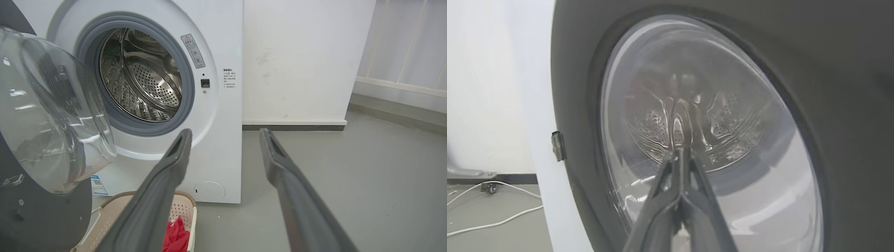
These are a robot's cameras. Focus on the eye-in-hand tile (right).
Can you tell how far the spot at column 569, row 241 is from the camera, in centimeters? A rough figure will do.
53 cm, roughly.

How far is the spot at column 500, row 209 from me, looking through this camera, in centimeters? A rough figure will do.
Approximately 100 cm.

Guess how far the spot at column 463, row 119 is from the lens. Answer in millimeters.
It's roughly 1047 mm from the lens.

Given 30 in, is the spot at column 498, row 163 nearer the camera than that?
No.

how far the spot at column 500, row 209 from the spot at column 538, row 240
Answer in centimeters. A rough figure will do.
~27 cm

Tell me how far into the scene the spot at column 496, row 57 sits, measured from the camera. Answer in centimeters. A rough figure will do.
That's 96 cm.

